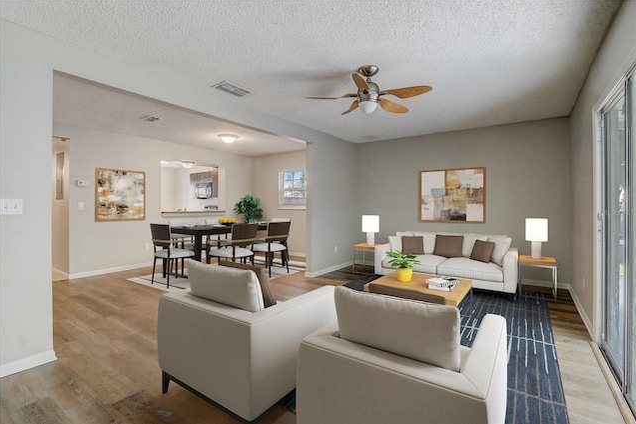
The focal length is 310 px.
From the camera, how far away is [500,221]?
200 inches

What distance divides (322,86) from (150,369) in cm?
316

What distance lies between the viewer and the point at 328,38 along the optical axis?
2537 millimetres

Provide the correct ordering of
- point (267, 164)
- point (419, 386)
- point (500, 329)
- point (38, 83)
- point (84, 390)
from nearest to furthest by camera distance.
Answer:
1. point (419, 386)
2. point (500, 329)
3. point (84, 390)
4. point (38, 83)
5. point (267, 164)

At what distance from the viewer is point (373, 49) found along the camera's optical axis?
271 centimetres

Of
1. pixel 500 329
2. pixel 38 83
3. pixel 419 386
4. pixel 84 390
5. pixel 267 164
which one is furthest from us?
pixel 267 164

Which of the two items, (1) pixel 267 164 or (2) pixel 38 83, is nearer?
(2) pixel 38 83

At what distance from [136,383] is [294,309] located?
4.30 ft

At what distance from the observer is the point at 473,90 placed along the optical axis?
3616 mm

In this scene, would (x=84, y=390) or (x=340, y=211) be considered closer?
(x=84, y=390)

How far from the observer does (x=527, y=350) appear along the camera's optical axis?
2.64 meters

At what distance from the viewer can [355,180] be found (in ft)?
21.8

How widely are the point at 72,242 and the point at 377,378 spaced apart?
5.91m

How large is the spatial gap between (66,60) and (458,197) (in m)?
5.47

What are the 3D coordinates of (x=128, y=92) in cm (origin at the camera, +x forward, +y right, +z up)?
(302, -184, 116)

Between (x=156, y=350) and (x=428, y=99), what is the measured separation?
4.00m

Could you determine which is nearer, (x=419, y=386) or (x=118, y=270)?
(x=419, y=386)

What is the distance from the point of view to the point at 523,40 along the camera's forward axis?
2536 mm

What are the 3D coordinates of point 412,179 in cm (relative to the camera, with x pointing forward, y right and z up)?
(592, 180, 62)

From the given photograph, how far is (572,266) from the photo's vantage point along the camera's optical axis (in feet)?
14.5

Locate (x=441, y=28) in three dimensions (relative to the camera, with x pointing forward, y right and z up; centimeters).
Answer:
(239, 95, 140)

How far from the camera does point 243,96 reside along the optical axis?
12.6 ft

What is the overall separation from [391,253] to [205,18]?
2.69 m
